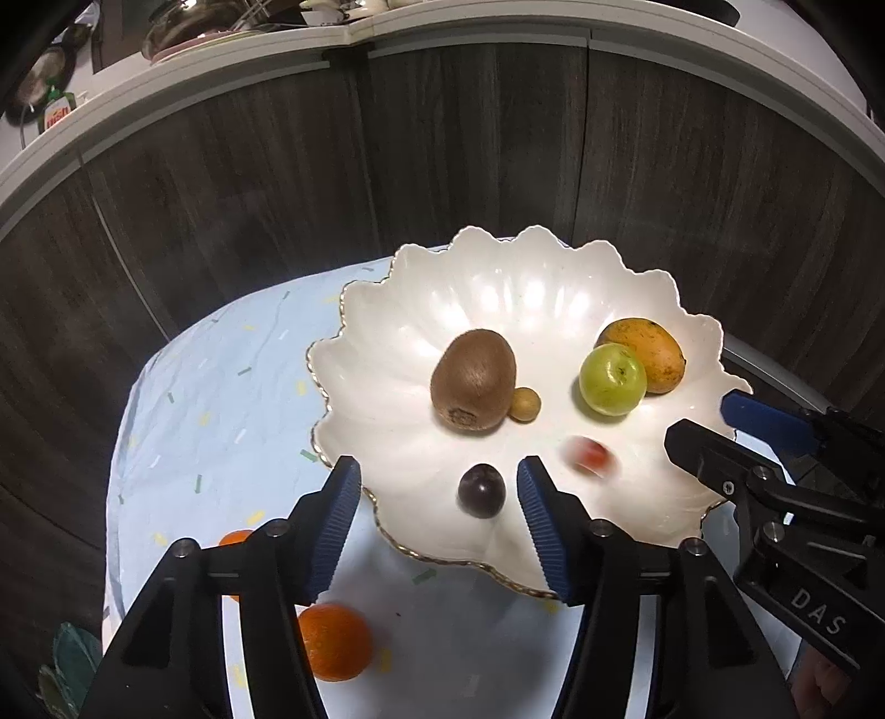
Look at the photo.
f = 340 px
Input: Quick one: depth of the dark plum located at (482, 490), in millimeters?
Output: Roughly 174mm.
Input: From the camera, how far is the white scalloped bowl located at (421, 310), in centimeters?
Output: 27.4cm or so.
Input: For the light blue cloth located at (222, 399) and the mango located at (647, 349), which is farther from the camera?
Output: The light blue cloth is further away.
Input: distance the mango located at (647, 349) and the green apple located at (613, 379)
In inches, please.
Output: approx 1.9in
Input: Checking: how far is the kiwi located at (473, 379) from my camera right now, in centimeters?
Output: Maybe 19.4cm.
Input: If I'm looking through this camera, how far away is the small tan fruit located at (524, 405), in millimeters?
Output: It's 214mm away.
